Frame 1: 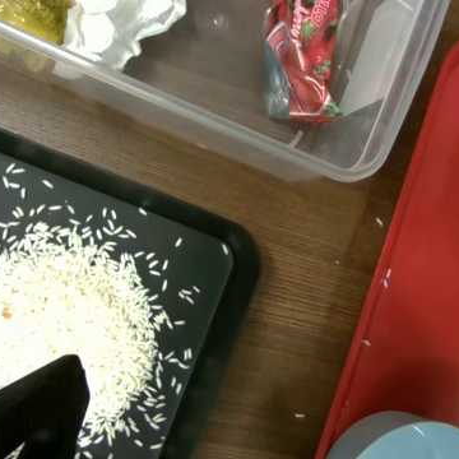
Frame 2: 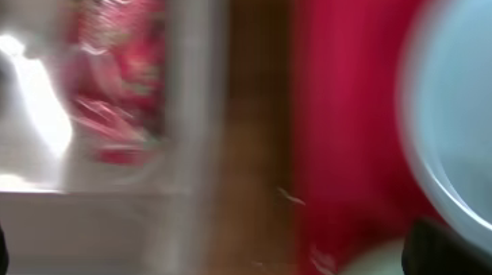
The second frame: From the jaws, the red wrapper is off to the left as seen in the photo.
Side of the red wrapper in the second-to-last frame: right.
